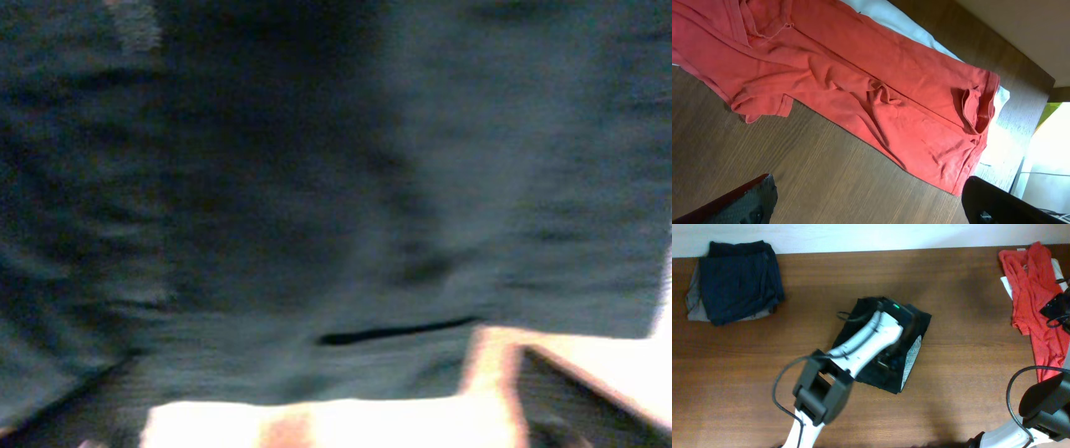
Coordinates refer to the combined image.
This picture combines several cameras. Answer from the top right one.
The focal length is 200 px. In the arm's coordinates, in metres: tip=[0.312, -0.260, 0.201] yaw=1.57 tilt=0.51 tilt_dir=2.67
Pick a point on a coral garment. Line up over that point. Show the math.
Coral garment: at (877, 93)
Spot straight below the gripper: (834, 136)
Gap right in the picture ≈ 0.062 m
Gap up in the picture ≈ 0.066 m
Picture right, in the arm's axes = (cos(yaw), sin(yaw)) = (cos(1.57), sin(1.57)) = (0.001, 1.000)
Picture up, in the arm's axes = (-sin(yaw), cos(yaw)) = (-1.000, 0.001)
Move = gap right × picture right + gap up × picture up = 0.062 × (0.001, 1.000) + 0.066 × (-1.000, 0.001) = (-0.066, 0.062) m
New position = tip + move = (0.312, -0.260) + (-0.066, 0.062) = (0.246, -0.198) m
Distance to move = √((-0.066)² + 0.062²) = 0.091 m
Already lined up (within 0.02 m)? 0.091 ≥ 0.02, so no
